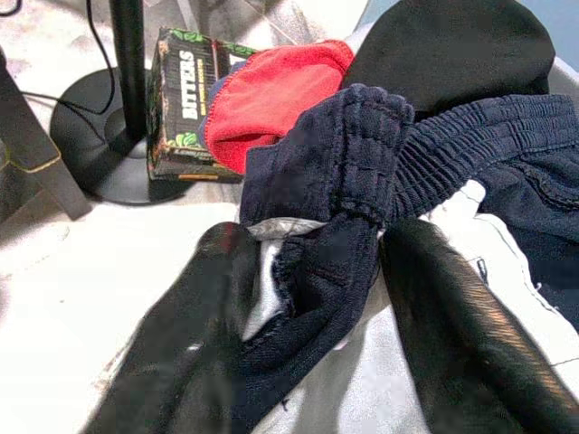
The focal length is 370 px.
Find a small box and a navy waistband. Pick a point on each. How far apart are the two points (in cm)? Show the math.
Small box: at (190, 61), depth ≈ 64.4 cm
Navy waistband: at (355, 154), depth ≈ 9.6 cm
Difference across the image ≈ 32.6 cm
Depth difference = 64.4 - 9.6 = 54.8 cm
Distance = sqrt(difference across the image^2 + depth difference^2) = sqrt(32.6^2 + 54.8^2) = 63.8 cm
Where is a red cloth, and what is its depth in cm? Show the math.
Pixel: (284, 80)
Opposite edges: (208, 149), (331, 40)
Span in the image = sqrt((331 - 208)^2 + (149 - 40)^2) = 164 px
True span ≈ 8.8 cm
Depth = focal length * true span / span in the image = 370 * 8.8 / 164 = 19.9 cm
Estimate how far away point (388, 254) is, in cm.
9.2
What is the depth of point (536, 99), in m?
0.173
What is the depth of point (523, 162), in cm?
14.3
